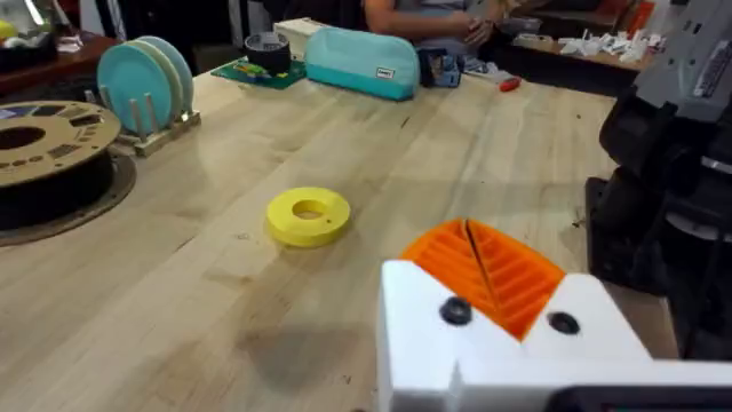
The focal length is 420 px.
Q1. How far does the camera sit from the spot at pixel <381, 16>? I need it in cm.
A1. 111.4

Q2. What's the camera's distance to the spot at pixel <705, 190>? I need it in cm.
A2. 37.0

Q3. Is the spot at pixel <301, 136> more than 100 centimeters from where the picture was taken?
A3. No.

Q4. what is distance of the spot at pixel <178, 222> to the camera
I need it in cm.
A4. 44.7

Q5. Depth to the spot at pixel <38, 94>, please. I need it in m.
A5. 1.089

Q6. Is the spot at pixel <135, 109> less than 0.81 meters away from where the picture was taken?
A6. Yes.

